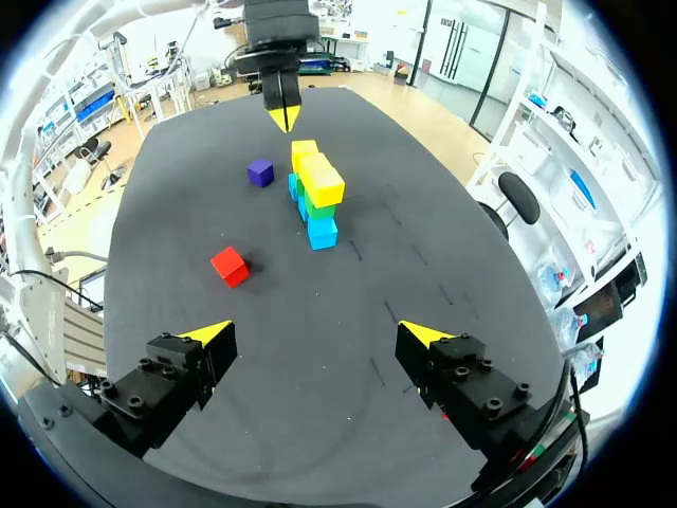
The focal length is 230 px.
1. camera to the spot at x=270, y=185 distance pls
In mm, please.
338 mm.
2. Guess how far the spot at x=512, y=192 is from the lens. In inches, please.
30.7 in.
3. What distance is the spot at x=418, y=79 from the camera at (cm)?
315.2 cm.
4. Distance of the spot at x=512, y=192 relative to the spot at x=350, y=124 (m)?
0.911 m.
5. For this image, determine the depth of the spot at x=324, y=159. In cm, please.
24.1 cm.
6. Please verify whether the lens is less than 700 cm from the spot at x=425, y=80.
Yes.
